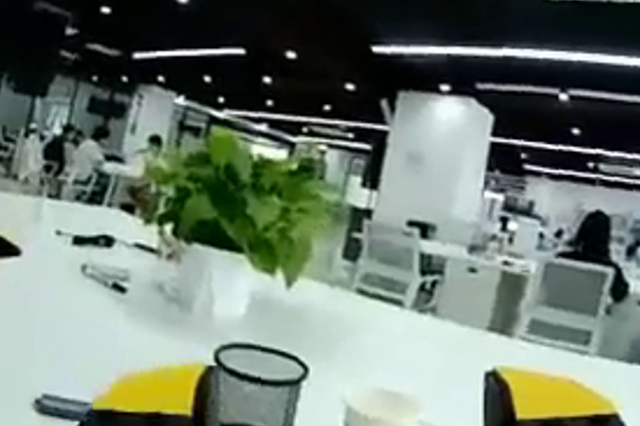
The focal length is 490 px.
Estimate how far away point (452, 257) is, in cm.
333.7
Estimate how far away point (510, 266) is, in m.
3.22
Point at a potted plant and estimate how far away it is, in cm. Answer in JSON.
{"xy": [238, 213], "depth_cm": 81.2}
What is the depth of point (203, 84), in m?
5.14
